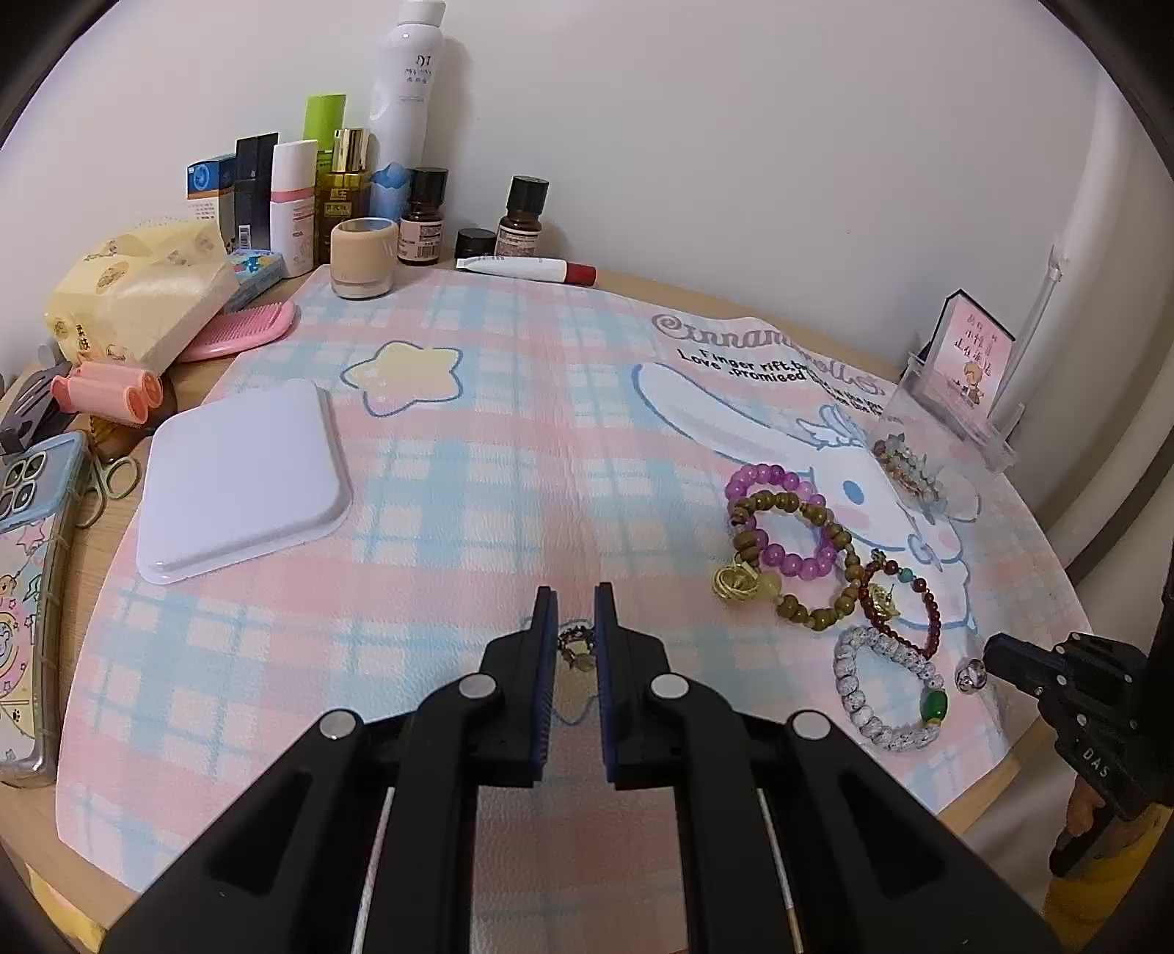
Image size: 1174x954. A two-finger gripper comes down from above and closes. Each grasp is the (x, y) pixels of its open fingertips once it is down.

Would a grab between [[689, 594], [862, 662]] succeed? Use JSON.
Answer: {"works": false, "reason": "slips"}

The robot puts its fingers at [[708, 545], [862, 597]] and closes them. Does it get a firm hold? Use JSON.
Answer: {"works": true}

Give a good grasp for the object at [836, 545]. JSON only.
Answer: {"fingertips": [[723, 495], [858, 632]]}

